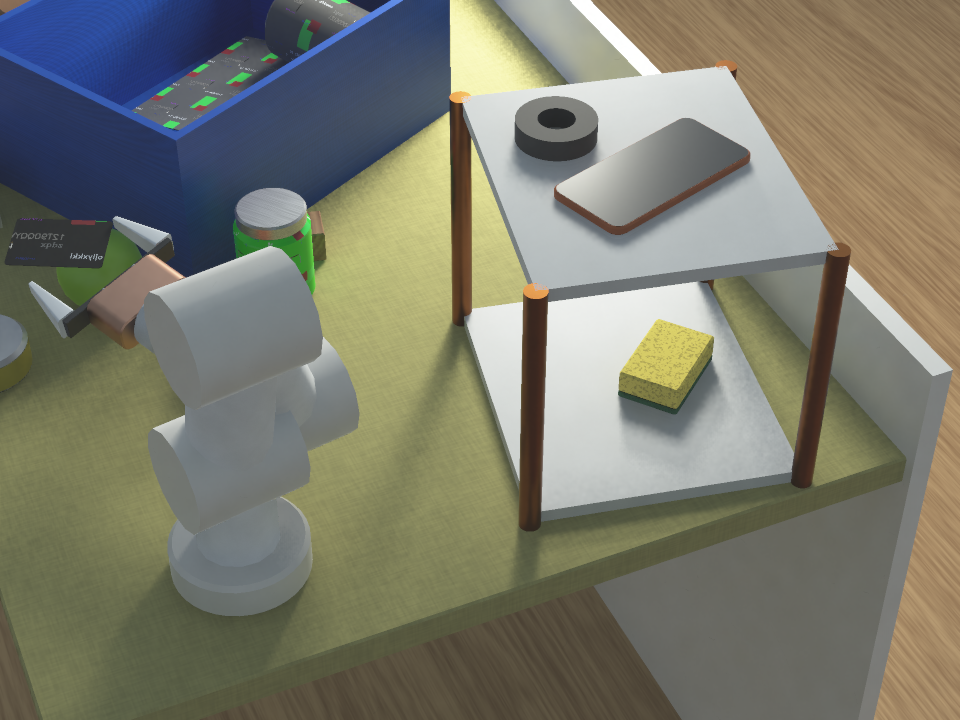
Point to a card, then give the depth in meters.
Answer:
[59,243], 1.573 meters

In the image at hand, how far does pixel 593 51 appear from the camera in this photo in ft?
6.40

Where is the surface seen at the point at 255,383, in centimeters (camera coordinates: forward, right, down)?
(126.6, -15.8, 1.6)

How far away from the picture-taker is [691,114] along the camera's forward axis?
5.031 ft

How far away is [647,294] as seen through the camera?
1726 mm

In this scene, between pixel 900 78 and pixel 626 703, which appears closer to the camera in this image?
pixel 626 703

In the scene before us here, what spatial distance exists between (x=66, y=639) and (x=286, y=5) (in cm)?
78.3

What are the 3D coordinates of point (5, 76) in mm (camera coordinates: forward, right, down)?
(1771, -466, -279)

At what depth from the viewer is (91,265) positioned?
155.6 centimetres

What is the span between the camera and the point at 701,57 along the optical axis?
3.44 metres

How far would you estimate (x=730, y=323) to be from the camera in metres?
1.71

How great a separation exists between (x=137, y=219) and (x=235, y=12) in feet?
1.40

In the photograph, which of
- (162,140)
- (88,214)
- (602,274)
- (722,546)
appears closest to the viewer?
(602,274)

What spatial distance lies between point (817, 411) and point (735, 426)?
0.11 metres

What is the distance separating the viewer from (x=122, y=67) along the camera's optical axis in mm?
1972

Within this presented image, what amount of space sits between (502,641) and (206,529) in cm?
101.3

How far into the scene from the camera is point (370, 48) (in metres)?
1.83

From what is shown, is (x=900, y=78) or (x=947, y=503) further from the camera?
(x=900, y=78)
